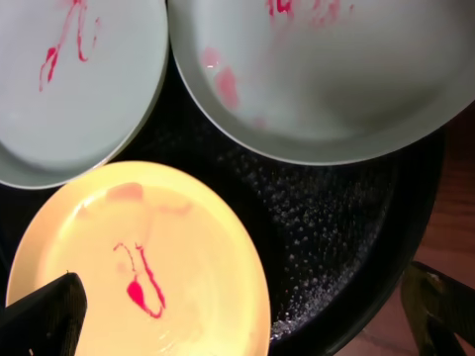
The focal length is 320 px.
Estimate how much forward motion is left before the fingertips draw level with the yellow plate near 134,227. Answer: 11.4 cm
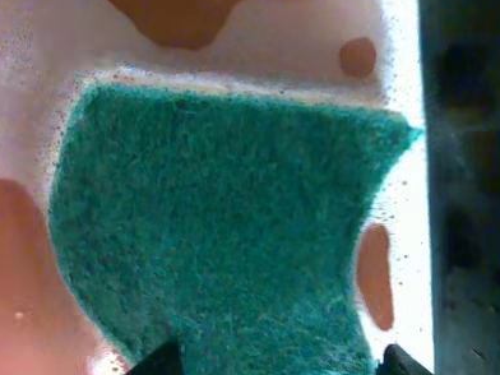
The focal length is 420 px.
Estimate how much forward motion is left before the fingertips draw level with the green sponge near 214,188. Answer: 1.4 cm
